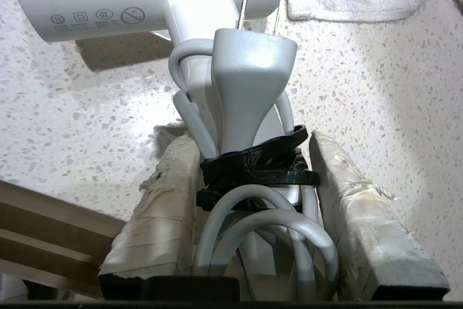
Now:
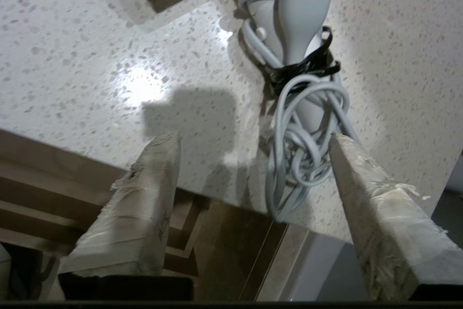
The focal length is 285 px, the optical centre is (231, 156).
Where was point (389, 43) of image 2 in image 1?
[428, 97]
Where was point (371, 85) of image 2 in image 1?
[411, 140]
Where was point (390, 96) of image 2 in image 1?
[430, 151]
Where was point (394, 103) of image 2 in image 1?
[435, 158]
